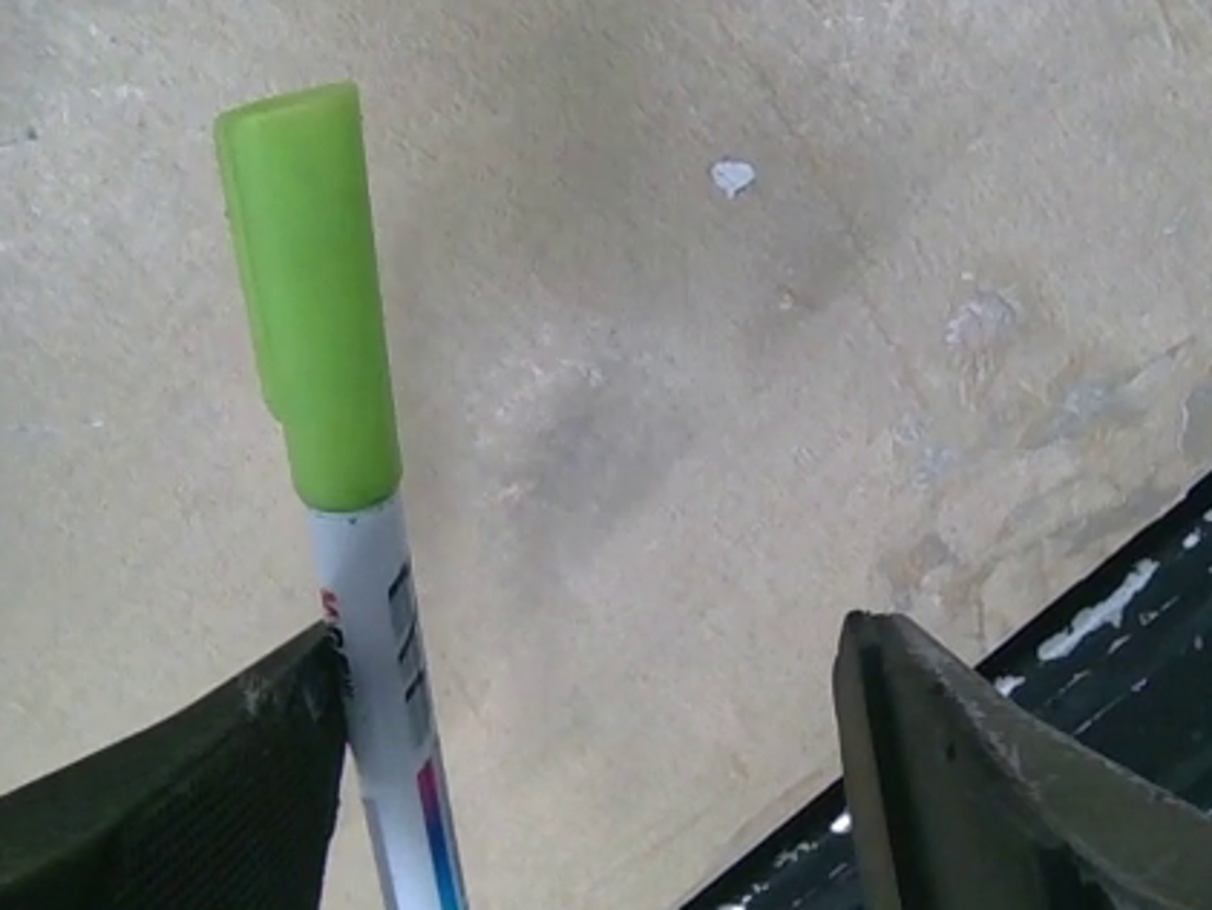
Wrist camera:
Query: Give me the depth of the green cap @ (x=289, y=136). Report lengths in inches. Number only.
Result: 4
